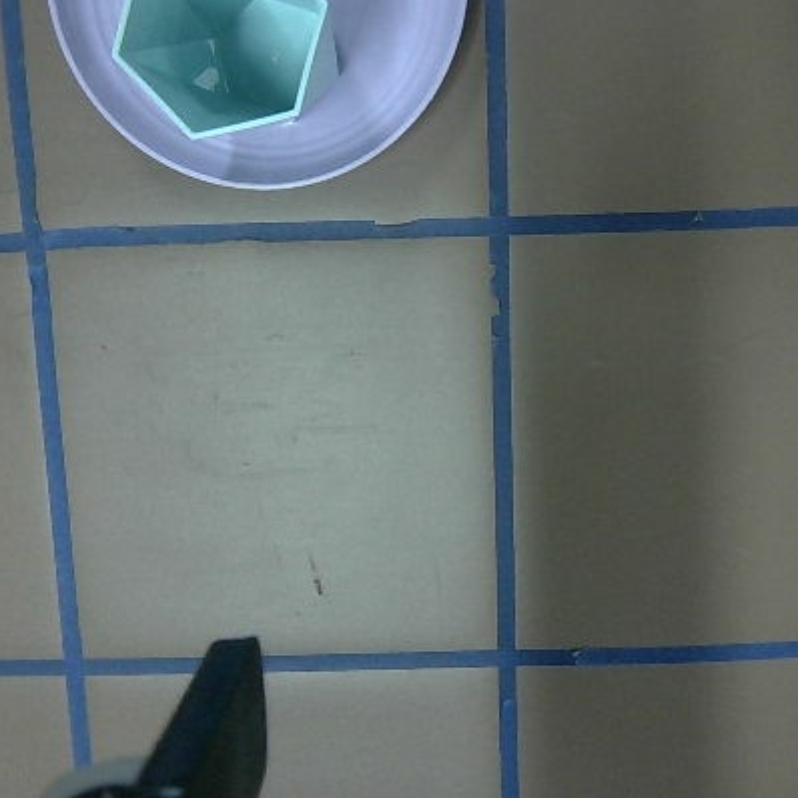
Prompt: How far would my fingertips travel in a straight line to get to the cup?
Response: That's about 0.385 m.

